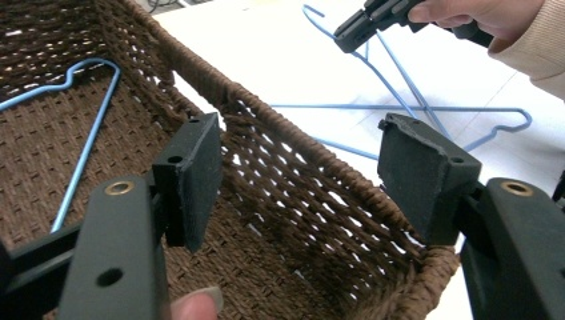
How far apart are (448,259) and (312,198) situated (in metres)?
0.074

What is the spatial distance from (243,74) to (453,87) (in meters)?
0.304

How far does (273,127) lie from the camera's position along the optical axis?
0.540 ft

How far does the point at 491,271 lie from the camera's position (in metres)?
0.068

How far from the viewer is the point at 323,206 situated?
16.3cm

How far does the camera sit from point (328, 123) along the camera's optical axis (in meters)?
0.337

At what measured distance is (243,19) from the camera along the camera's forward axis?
47.4 centimetres

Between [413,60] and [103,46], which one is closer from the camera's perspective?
[103,46]

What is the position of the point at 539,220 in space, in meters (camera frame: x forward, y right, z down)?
(0.061, 0.055, 0.013)

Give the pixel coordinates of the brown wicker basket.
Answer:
[280, 120]

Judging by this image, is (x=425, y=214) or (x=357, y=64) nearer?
(x=425, y=214)

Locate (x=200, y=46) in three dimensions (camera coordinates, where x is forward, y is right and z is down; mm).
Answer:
(408, -116, -162)

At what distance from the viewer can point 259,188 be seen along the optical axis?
8.00 inches

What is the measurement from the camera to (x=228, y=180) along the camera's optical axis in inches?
9.31

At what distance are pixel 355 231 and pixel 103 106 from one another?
282 millimetres

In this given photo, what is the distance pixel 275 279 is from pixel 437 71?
15.93 inches

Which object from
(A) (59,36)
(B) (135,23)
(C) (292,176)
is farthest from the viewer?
(A) (59,36)

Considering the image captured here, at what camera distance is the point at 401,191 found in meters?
0.100
